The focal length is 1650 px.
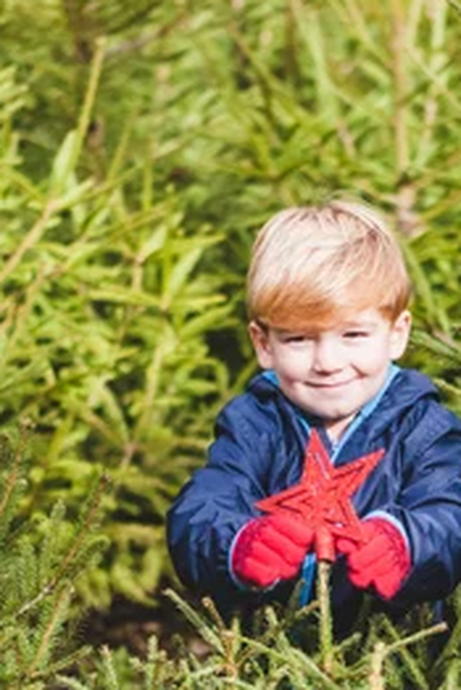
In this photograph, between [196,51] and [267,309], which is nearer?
[267,309]

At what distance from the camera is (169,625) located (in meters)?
5.10

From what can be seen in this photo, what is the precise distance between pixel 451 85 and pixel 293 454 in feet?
7.92

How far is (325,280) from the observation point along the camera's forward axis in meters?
3.04

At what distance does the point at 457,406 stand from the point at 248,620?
1254 mm

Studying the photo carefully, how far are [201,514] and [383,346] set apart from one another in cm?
48

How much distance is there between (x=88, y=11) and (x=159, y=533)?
161 centimetres

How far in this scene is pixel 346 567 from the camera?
305cm

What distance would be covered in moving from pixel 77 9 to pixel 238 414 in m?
2.23

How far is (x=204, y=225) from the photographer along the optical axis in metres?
5.08

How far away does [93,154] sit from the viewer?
5292mm

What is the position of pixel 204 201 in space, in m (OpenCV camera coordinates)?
(-0.08, -0.46, 5.40)

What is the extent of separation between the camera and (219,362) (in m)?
4.99

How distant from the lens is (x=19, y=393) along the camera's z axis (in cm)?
438

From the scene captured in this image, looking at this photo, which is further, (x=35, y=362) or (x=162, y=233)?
(x=162, y=233)

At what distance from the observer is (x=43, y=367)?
4183 mm

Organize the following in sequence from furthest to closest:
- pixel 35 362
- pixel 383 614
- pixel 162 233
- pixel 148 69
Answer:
pixel 148 69 → pixel 162 233 → pixel 35 362 → pixel 383 614

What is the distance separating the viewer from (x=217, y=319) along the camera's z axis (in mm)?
5085

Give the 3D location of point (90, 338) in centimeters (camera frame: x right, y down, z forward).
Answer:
(-38, -2, 452)

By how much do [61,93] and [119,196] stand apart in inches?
21.0

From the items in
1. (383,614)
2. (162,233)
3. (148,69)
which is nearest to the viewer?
(383,614)

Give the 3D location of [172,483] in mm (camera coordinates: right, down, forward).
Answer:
(-169, 403, 4812)

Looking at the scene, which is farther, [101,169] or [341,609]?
[101,169]
